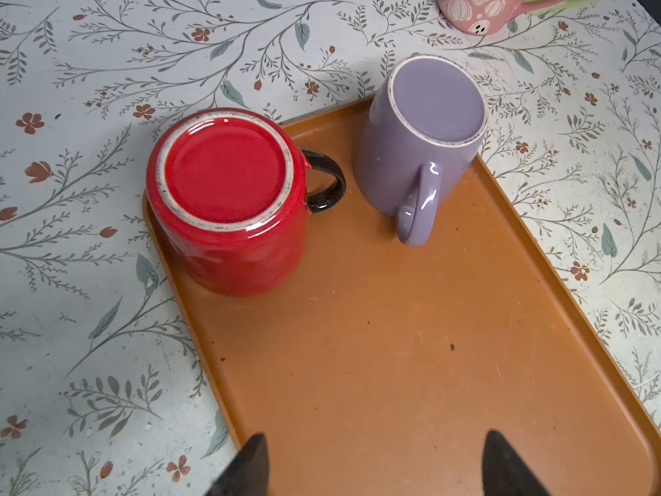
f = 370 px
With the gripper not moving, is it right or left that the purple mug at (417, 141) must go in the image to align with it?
left
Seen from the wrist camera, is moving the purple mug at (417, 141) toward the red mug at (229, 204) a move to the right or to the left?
left
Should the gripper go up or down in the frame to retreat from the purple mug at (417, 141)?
down
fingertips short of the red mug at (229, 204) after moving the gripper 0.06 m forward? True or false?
True
